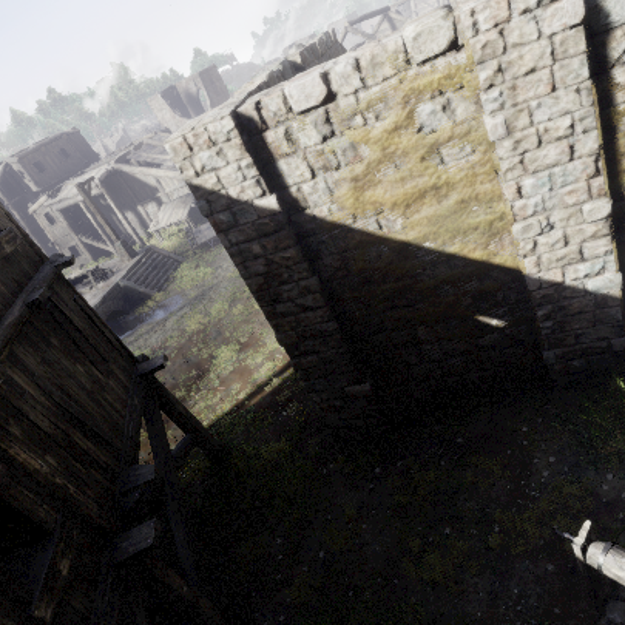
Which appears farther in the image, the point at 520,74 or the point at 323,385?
the point at 323,385

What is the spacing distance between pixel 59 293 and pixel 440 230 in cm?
701

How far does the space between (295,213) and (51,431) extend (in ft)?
16.3

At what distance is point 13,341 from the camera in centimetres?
714

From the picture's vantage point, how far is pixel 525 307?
868 cm

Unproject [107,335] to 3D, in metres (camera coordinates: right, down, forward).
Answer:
(-4.21, 0.48, 10.23)

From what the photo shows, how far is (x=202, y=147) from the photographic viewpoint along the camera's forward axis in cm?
782

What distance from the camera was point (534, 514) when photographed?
741cm

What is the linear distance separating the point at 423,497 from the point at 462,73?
7.10m

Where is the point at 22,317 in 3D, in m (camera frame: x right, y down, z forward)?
(-4.42, 0.07, 7.61)

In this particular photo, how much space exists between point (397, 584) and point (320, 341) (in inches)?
173

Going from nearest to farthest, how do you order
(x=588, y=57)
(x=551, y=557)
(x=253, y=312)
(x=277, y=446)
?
(x=588, y=57), (x=551, y=557), (x=277, y=446), (x=253, y=312)

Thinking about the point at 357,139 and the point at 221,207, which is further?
the point at 221,207

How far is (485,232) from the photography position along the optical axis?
7.95 meters

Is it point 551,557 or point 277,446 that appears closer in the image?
point 551,557

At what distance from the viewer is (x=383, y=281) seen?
8.88 metres

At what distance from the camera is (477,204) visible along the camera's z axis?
7.71 meters

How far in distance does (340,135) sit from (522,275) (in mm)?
3845

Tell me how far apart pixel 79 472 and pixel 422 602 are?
5476mm

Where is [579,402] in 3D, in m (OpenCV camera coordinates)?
(4.73, 1.58, 8.62)

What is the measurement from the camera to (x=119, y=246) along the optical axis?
1101 inches

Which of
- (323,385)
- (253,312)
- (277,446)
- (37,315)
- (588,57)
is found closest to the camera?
(588,57)

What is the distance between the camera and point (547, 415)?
883 centimetres
